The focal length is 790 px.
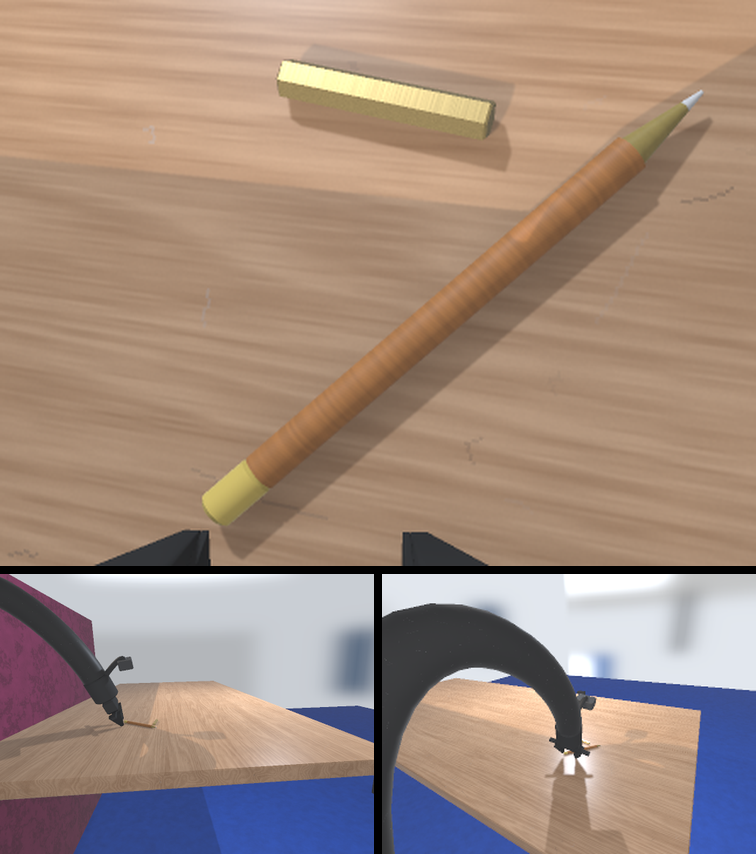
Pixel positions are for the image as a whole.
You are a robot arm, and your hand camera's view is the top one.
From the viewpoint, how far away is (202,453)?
0.543 feet

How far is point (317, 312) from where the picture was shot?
166 mm

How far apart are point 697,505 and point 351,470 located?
2.62 inches

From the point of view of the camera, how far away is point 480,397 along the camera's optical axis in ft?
0.513

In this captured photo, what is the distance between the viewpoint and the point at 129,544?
165 millimetres

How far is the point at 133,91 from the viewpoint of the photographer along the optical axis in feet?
0.609

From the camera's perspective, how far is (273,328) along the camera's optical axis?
0.550ft

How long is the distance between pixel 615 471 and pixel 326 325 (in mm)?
65

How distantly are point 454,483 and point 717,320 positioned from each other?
0.060m

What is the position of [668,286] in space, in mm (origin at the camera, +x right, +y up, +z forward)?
(57, -1, 153)

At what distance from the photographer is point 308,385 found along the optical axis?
0.537 ft

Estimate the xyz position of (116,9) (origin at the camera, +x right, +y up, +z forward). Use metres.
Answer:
(-0.062, 0.065, 0.191)

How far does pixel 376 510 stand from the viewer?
15.6cm
